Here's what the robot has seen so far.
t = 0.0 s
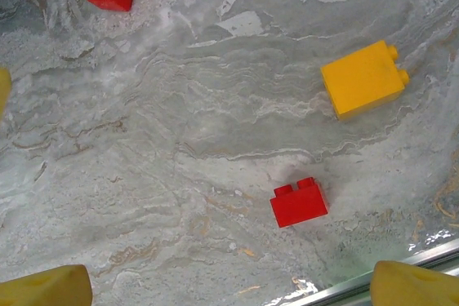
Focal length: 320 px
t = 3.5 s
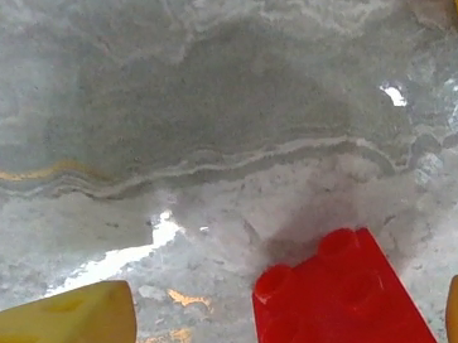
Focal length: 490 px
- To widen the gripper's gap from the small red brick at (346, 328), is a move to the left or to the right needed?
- left
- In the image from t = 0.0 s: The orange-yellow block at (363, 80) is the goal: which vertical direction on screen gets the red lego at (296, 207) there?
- up
